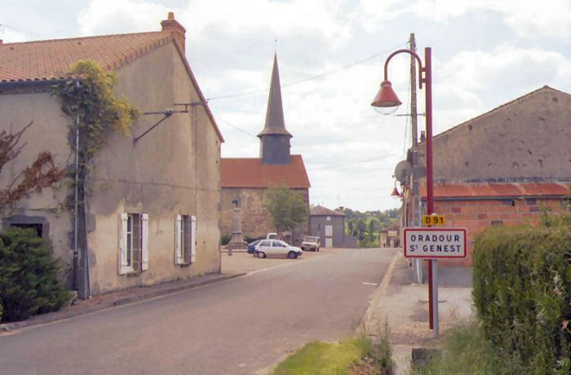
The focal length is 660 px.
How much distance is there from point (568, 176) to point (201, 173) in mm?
12774

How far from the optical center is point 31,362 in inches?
345

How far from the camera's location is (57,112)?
652 inches

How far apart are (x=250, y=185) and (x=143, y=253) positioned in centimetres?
5344

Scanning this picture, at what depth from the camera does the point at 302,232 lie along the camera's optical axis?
71.4 metres

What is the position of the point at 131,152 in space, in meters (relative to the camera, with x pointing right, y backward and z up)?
(-4.49, -19.16, 1.01)

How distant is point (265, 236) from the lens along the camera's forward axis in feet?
225

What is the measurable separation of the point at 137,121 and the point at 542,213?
1361 centimetres

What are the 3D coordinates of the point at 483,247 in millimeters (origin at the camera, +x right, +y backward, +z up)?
(2438, -8078, -739)

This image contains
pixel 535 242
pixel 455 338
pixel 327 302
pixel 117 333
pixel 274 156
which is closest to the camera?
pixel 535 242

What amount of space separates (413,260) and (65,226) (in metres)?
13.0

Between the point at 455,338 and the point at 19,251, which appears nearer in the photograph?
the point at 455,338

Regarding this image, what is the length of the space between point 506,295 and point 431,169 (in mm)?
4930

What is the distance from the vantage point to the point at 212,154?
26.1m

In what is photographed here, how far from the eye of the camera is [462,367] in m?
7.24

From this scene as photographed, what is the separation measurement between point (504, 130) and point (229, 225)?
50.5 m

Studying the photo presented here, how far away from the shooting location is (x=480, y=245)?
333 inches

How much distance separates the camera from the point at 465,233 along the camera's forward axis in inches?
391

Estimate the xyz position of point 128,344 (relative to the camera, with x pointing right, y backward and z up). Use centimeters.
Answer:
(-243, -1015, -243)

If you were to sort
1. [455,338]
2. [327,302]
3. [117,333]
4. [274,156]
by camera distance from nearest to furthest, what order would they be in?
[455,338] → [117,333] → [327,302] → [274,156]

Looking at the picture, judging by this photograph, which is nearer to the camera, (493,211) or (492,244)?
(492,244)

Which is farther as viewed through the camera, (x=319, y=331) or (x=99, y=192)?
(x=99, y=192)

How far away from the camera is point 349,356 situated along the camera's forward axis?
7.40 m
